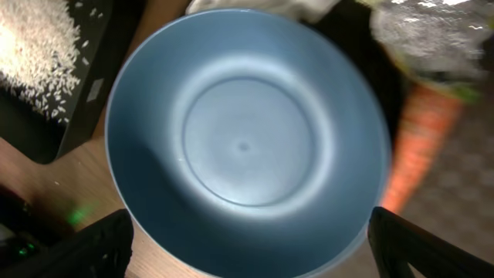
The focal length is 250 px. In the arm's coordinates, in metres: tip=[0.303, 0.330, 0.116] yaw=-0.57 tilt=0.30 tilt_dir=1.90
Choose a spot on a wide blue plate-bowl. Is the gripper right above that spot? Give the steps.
Wide blue plate-bowl: pixel (248, 144)
Spot straight below the gripper: (279, 144)
Offset right in the image ≈ -0.027 m
Offset up in the image ≈ -0.001 m
Image right, in the arm's axes = (cos(yaw), sin(yaw)) = (cos(-0.57), sin(-0.57)) = (0.842, -0.540)
Image up, in the arm's axes = (-sin(yaw), cos(yaw)) = (0.540, 0.842)
Move = offset right * image right + offset up * image up = -0.027 * (0.842, -0.540) + (-0.001) * (0.540, 0.842) = (-0.023, 0.014) m
Goal = tip + move = (0.303, 0.330) + (-0.023, 0.014) = (0.280, 0.344) m
Distance to move = sqrt((-0.023)^2 + 0.014^2) = 0.027 m
Lined up (within 0.02 m)? 0.027 >= 0.02, so no
